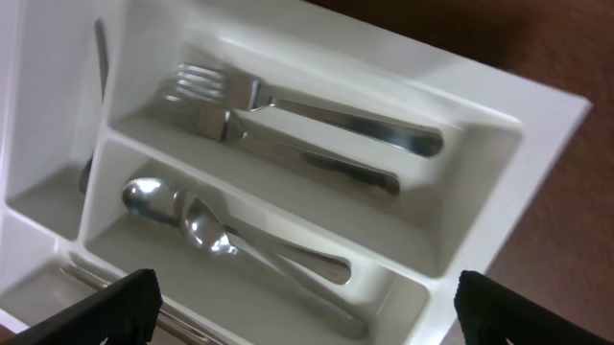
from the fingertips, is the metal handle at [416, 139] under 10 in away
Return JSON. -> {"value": true}
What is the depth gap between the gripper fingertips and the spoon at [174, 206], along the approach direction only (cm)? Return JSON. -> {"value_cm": 15.4}
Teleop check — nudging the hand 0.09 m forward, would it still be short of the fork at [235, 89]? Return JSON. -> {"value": true}
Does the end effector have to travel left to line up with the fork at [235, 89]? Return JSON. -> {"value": true}
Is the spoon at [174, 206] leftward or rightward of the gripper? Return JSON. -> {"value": "left"}
